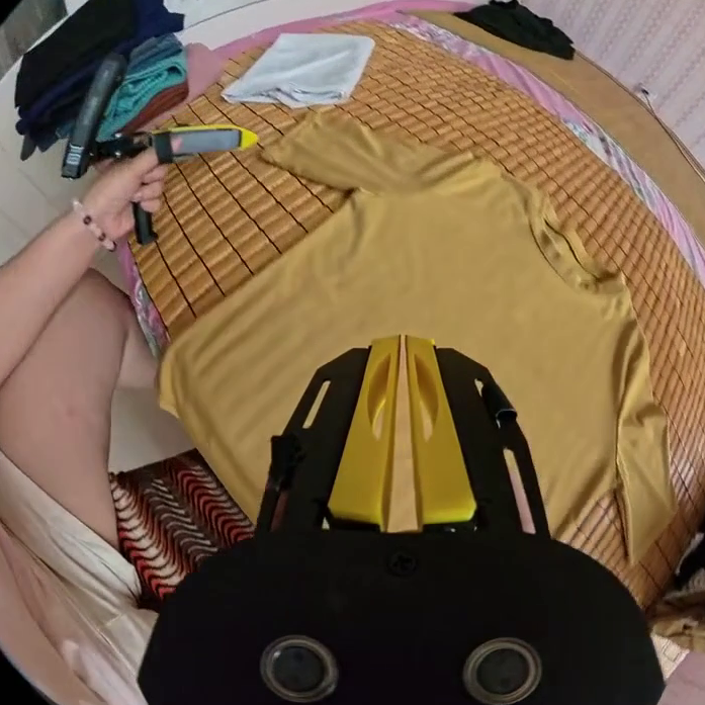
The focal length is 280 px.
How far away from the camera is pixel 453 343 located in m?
0.275

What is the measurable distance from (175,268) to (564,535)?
1.798ft

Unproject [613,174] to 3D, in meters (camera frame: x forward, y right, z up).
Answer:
(0.345, 0.523, 0.374)

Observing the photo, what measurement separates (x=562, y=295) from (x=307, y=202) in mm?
335

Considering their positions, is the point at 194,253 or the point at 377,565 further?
the point at 194,253

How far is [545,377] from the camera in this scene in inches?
10.42

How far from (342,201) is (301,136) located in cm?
14.8

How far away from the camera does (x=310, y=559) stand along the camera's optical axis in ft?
0.155

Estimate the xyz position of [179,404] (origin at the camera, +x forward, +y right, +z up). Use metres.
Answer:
(0.273, -0.184, -0.054)

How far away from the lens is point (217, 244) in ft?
0.986

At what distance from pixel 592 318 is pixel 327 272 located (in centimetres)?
33.7

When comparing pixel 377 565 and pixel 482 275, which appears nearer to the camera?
pixel 377 565

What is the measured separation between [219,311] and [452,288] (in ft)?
0.814

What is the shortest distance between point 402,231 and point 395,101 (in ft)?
0.940

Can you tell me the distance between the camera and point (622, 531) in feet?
0.710

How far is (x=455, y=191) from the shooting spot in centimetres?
31.3

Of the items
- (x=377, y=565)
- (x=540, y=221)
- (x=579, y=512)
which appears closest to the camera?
(x=377, y=565)

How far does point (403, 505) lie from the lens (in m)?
0.244

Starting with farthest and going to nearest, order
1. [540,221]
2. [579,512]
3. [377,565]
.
[540,221] → [579,512] → [377,565]

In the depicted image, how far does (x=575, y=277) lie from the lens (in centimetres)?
28.6

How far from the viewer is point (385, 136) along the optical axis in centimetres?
33.6

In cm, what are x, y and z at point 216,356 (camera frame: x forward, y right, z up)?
(27.4, -13.8, -0.5)

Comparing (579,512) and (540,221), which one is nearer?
(579,512)
